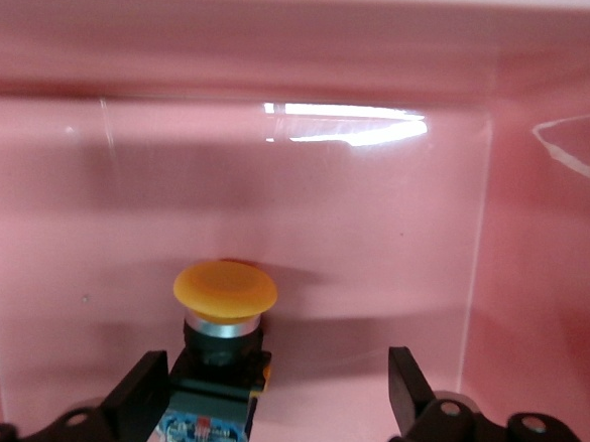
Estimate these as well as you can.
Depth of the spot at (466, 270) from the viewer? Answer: 17.0 cm.
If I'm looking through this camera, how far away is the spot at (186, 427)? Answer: 14.7 cm.
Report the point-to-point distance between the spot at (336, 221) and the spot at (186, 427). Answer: 9.9 cm.
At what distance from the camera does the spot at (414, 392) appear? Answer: 11.6 cm.
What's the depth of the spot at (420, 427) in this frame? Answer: 9.6 cm.
